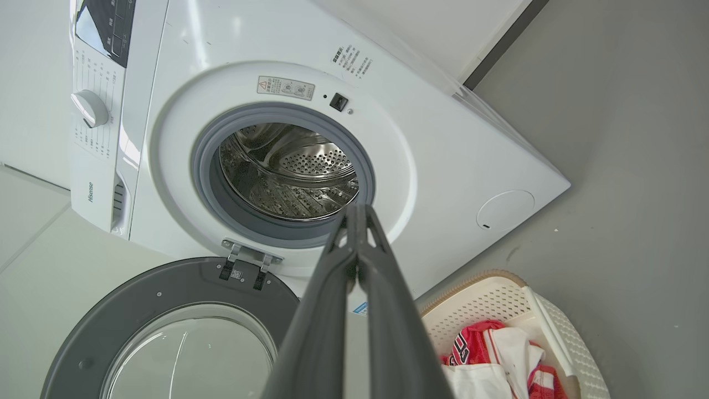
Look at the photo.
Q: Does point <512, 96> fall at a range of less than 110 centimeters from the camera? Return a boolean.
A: true
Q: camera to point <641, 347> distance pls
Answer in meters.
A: 0.357 meters
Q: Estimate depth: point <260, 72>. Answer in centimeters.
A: 38.1 centimeters
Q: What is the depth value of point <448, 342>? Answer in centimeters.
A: 57.7 centimeters
